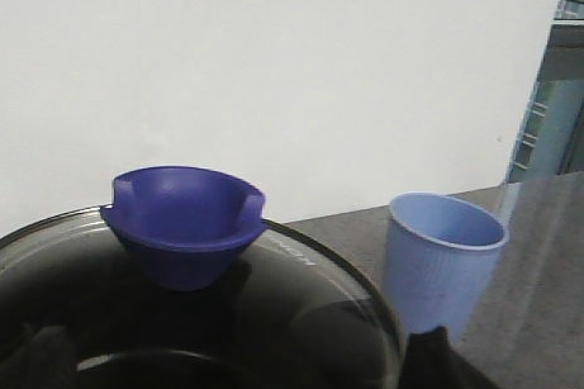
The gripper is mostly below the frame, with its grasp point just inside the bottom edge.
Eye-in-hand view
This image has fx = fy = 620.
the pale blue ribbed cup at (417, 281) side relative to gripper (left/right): right
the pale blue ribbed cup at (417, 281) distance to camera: 0.430 m
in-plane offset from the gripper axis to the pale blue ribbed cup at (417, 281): 0.124 m right / 0.134 m down
